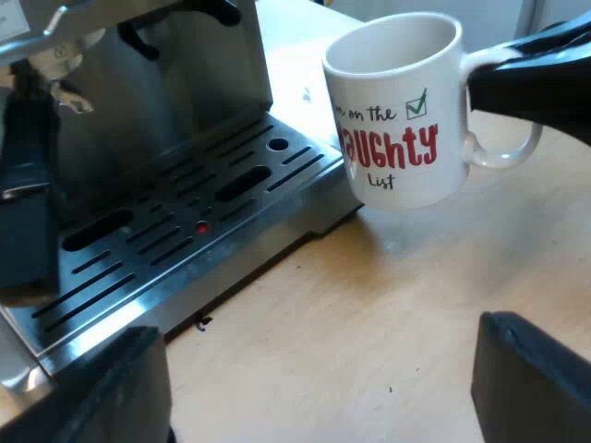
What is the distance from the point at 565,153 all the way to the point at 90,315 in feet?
1.543

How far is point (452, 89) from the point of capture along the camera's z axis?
305 millimetres

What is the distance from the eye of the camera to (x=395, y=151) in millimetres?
324

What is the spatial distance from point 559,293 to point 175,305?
0.291 metres

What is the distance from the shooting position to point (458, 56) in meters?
0.299

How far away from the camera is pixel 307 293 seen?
17.35 inches

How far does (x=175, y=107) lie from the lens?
1.501ft

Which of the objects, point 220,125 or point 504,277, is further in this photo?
point 220,125

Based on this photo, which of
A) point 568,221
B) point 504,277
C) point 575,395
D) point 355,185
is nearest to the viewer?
point 575,395

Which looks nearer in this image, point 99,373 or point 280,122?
point 99,373

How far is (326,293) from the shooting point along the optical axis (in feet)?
1.449

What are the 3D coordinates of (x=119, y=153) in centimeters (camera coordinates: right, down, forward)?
(-14.3, -6.4, 43.9)

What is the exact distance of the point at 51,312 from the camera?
1.177 ft

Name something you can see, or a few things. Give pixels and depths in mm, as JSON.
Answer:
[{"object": "wooden table", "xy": [369, 323], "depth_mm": 420}, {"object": "small red float", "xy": [201, 227], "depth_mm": 416}, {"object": "white mug", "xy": [397, 111], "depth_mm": 304}]

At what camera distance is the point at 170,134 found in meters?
0.467

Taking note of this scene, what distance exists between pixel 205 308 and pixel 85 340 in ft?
0.333

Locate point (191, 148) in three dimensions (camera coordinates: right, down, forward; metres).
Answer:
(-0.096, -0.075, 0.483)

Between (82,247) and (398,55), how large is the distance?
0.260 m
